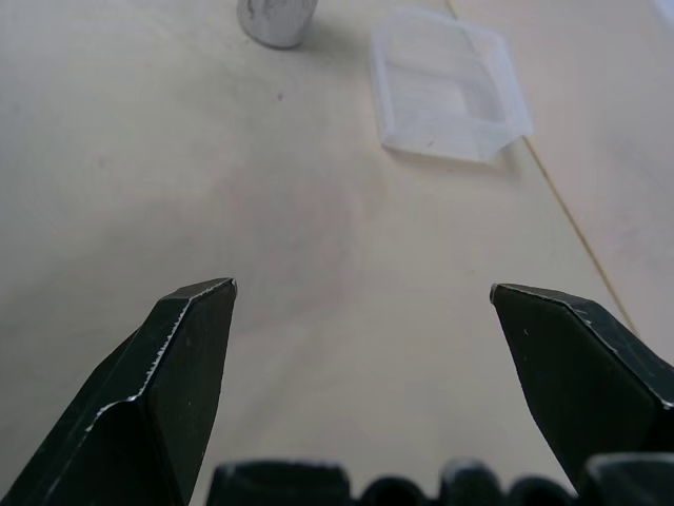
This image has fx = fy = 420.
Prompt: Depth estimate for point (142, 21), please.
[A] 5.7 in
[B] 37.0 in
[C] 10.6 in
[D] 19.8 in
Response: C

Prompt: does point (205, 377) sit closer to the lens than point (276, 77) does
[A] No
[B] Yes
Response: B

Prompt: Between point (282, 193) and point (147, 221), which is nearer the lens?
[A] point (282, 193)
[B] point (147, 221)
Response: B

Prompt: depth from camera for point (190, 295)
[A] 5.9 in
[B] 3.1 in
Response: B

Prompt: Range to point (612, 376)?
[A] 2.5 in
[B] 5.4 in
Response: A

